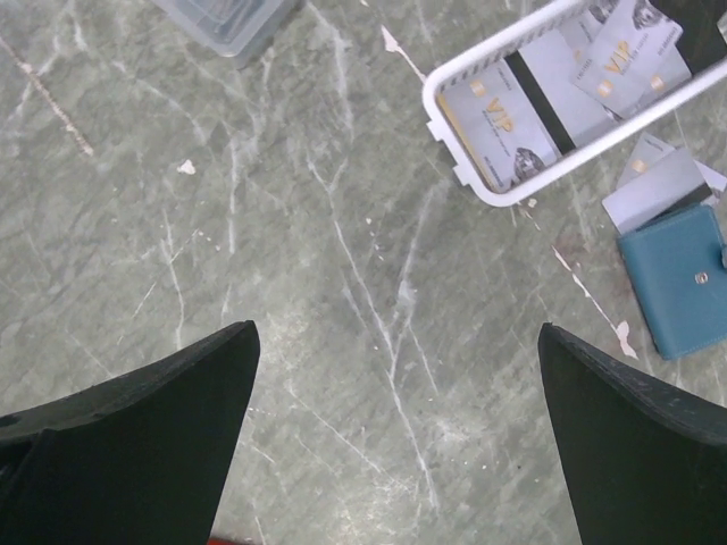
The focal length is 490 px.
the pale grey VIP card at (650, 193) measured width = 1.4 in.
